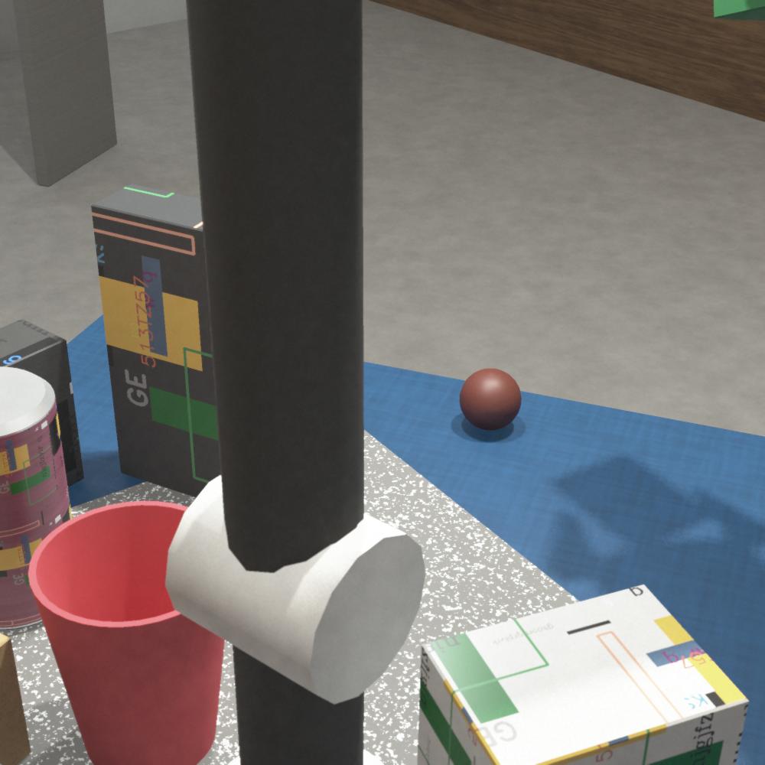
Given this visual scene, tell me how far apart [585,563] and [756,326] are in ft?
5.976

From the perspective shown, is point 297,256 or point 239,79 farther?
point 297,256

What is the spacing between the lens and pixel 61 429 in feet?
2.441

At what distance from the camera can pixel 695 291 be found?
8.346 ft

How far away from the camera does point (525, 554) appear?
716 mm

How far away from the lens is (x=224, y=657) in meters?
0.639

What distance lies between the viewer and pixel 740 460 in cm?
80.0

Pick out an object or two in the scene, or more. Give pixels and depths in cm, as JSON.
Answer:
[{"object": "cup", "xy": [127, 665], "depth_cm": 52.1}]

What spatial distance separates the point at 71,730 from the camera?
59.5cm

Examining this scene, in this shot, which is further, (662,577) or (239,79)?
(662,577)

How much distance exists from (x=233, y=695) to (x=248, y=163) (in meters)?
0.340

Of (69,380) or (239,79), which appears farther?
(69,380)

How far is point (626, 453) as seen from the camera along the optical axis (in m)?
0.806

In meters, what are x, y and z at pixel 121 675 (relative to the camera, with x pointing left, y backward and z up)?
(0.107, -0.524, -0.120)

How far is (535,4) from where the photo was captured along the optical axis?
3943 millimetres

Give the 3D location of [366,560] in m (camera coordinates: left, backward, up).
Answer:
(0.005, -0.424, -0.059)

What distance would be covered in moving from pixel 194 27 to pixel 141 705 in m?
0.305

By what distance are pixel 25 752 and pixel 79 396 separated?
32.4 centimetres
